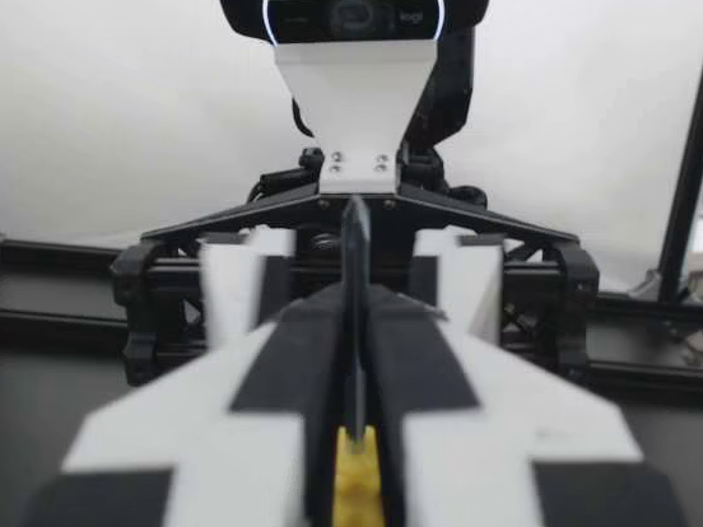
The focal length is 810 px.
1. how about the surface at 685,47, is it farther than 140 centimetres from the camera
No
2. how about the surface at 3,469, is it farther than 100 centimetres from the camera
No
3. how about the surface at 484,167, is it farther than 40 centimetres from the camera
Yes
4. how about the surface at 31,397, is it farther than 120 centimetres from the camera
No
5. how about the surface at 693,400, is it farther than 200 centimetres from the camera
No
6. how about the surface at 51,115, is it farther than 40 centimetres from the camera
Yes
